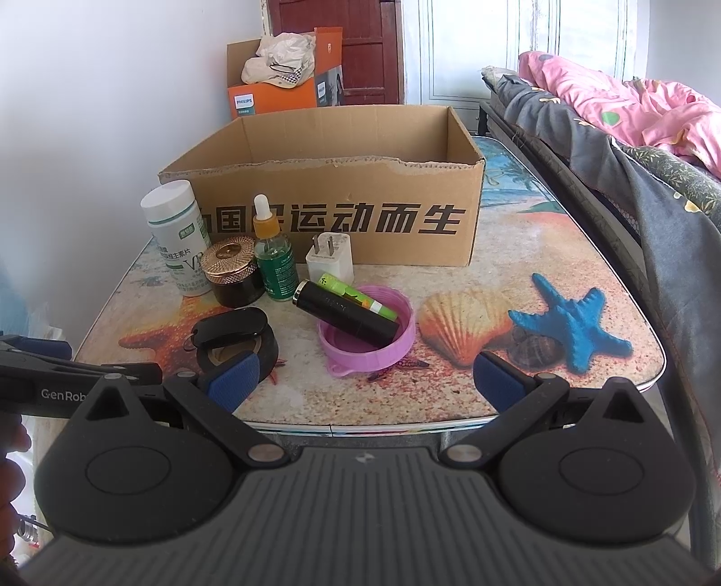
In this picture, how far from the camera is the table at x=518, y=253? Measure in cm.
33.3 centimetres.
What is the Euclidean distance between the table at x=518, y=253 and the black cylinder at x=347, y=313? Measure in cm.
Around 20.7 centimetres, point to point.
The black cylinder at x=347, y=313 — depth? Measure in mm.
Close to 236 millimetres.
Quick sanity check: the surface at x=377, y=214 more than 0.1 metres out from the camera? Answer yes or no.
Yes
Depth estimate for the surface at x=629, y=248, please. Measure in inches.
Depth: 13.4 inches.
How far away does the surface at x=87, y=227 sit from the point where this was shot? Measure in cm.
Depth: 71.7 centimetres.
